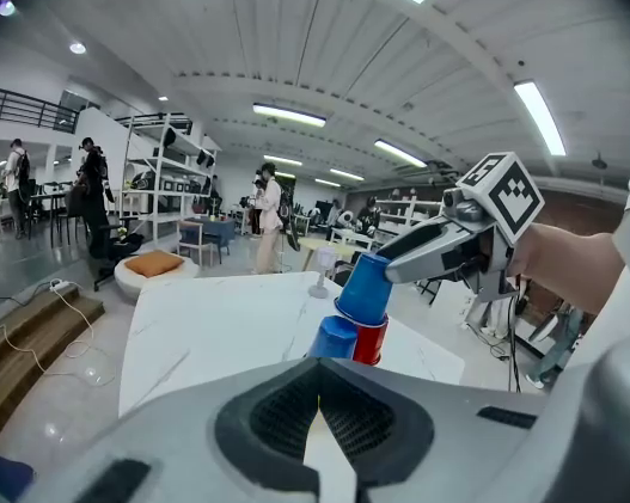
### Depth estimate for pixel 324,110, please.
2.87 m

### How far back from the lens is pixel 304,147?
5.01 m

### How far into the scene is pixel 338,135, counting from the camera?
3.86 m

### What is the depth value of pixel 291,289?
0.63 m

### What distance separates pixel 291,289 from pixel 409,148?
4.32 m

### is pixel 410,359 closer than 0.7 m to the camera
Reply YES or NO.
YES

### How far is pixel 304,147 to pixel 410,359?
5.74 m

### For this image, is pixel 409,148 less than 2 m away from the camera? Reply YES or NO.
NO

